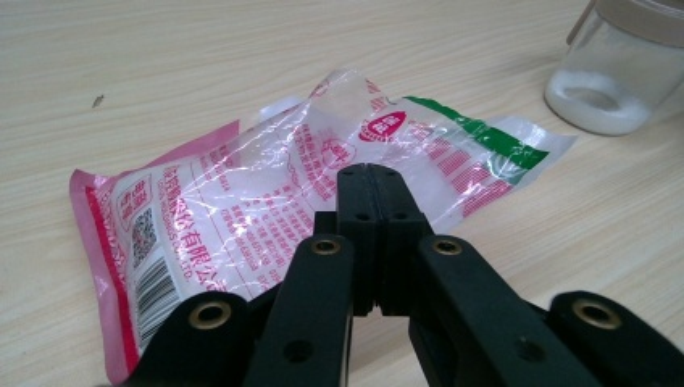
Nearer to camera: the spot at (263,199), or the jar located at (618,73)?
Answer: The spot at (263,199).
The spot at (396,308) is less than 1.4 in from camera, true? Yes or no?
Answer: No.
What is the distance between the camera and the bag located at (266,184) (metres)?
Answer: 0.166 m.
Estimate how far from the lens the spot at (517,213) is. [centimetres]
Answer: 22.4 cm.
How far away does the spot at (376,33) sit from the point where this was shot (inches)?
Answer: 14.2 in.
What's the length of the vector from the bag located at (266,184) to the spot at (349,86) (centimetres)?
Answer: 7.5 cm.
